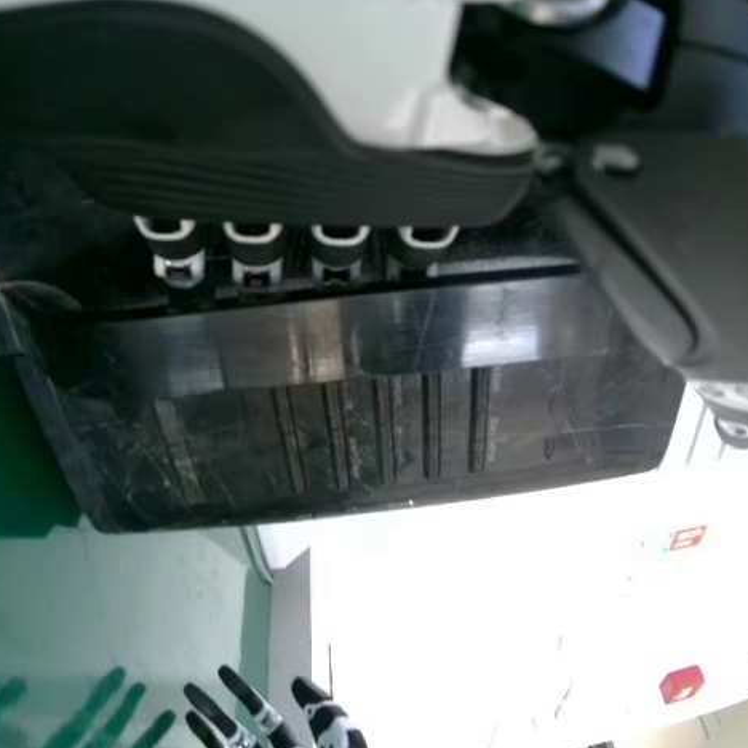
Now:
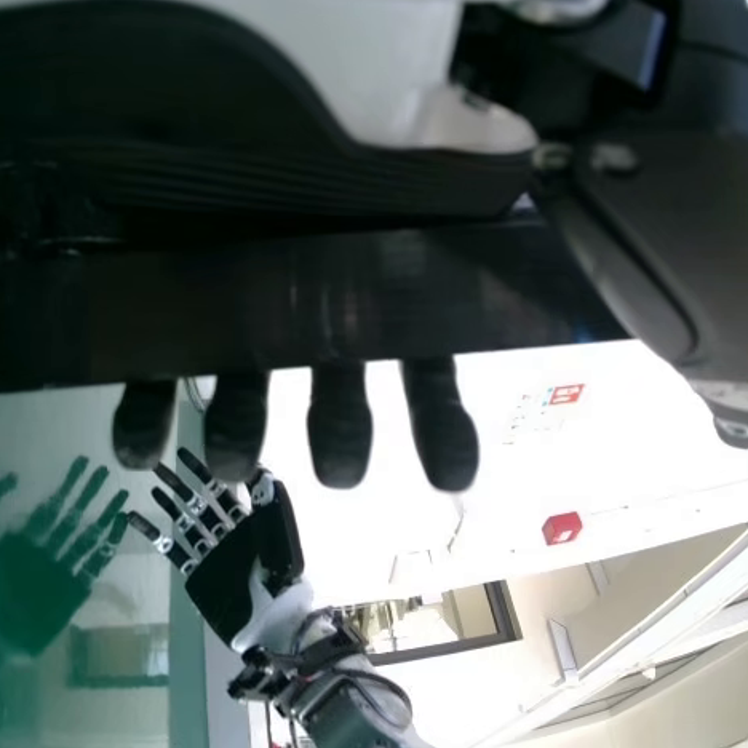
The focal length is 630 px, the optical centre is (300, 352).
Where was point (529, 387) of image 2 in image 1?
[649, 533]
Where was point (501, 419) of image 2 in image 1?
[619, 569]
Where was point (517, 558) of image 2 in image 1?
[631, 718]
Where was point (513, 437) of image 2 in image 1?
[630, 589]
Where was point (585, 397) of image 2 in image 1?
[707, 539]
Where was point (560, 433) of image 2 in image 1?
[681, 581]
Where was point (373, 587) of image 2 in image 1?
out of view
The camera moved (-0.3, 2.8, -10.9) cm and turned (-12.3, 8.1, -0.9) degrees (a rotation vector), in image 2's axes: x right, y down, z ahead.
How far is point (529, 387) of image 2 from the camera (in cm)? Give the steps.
Same point in image 1: (649, 533)
Lens distortion: too large to triangulate
Depth by eye ≈ 103.9 cm
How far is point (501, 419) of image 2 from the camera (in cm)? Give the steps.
Same point in image 1: (619, 569)
Lens distortion: too large to triangulate
Depth by eye ≈ 108.9 cm
